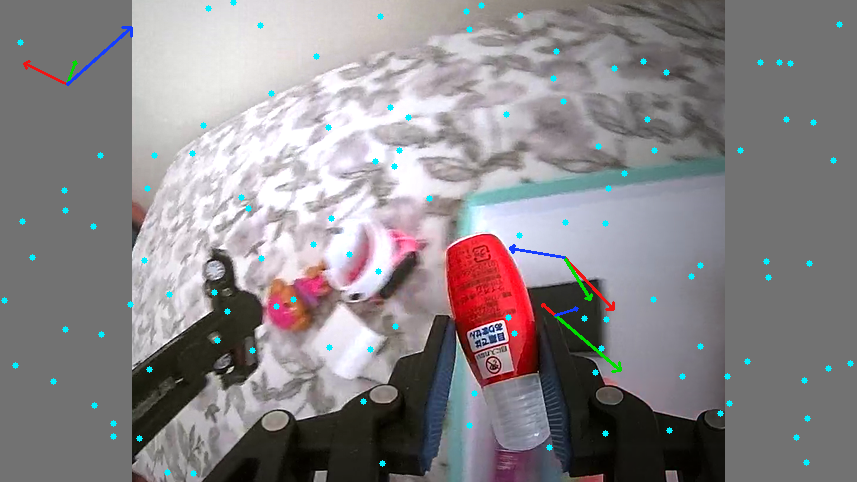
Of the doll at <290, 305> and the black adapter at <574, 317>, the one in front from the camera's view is the black adapter.
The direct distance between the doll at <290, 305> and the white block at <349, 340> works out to 7.4 cm.
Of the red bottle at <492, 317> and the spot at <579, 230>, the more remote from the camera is the spot at <579, 230>.
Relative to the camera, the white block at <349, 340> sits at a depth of 24.6 cm.
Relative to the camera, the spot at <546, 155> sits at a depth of 26.9 cm.
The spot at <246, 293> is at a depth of 16.7 cm.
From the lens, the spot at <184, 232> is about 52.8 cm away.
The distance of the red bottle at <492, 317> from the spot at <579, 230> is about 14.3 cm.
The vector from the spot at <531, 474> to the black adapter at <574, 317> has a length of 9.7 cm.
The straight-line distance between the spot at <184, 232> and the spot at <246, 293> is 49.4 cm.
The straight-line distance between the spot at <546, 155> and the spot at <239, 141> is 53.5 cm.
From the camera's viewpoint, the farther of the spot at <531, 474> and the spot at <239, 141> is the spot at <239, 141>.
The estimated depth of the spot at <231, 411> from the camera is 30.6 cm.
